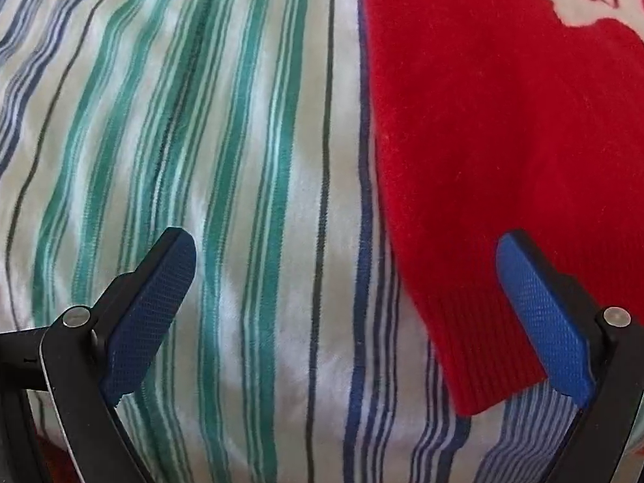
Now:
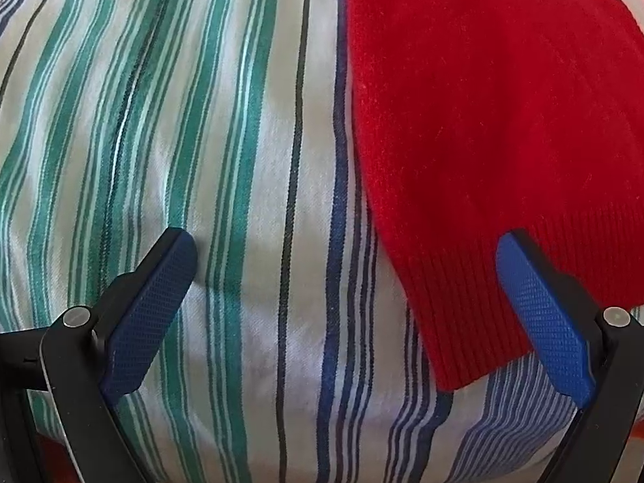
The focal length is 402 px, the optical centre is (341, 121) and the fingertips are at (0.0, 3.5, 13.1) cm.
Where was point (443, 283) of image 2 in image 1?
[462, 317]
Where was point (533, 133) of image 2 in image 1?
[548, 173]
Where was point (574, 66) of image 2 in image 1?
[588, 103]
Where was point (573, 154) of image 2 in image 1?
[586, 191]
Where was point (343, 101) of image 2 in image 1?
[368, 150]
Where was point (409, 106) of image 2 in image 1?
[430, 154]
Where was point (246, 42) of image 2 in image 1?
[275, 95]
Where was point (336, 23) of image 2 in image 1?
[358, 73]
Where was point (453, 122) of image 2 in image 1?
[471, 167]
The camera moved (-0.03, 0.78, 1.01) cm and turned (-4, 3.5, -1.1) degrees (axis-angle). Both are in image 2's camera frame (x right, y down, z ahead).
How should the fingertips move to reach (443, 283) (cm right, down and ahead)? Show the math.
Match in image 1: (462, 317)
Lens distortion: too large to triangulate
Depth ≈ 11.9 cm
Right of the camera ≈ 3.3 cm
Down from the camera ≈ 5.2 cm
Offset = (right, down, depth) - fingertips = (3.3, 5.2, 11.9) - (0.0, 3.5, 13.1) = (3.3, 1.7, -1.2) cm
Between the fingers? maybe
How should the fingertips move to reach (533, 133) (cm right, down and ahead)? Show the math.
Match in image 1: (548, 173)
Lens distortion: too large to triangulate
Depth ≈ 14.7 cm
Right of the camera ≈ 7.6 cm
Down from the camera ≈ 0.5 cm
Offset = (right, down, depth) - fingertips = (7.6, 0.5, 14.7) - (0.0, 3.5, 13.1) = (7.6, -3.0, 1.6) cm
Between the fingers? no
